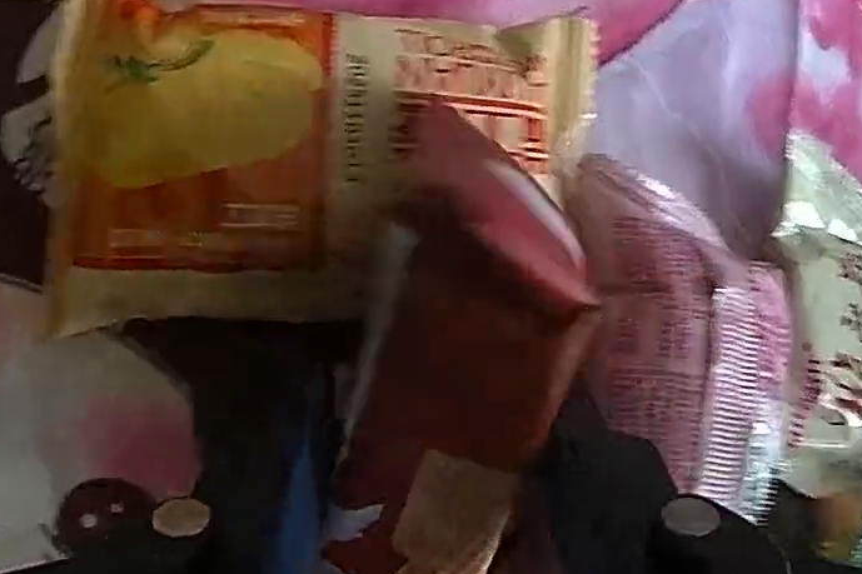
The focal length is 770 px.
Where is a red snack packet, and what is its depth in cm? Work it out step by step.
Pixel: (479, 332)
Opposite edges: (359, 374), (555, 417)
Span in pixels = sqrt((555 - 359)^2 + (417 - 374)^2) = 201 px
Actual span: about 2.5 cm
Depth = focal length * actual span / span in pixels = 770 * 2.5 / 201 = 9.6 cm
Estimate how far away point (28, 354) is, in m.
0.12
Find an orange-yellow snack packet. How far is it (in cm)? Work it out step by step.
Pixel: (229, 145)
Opposite edges: (318, 319), (323, 13)
Span in pixels = sqrt((323 - 318)^2 + (319 - 13)^2) = 306 px
Actual span: about 5.1 cm
Depth = focal length * actual span / span in pixels = 770 * 5.1 / 306 = 12.8 cm
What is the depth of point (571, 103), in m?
0.15
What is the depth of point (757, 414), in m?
0.13
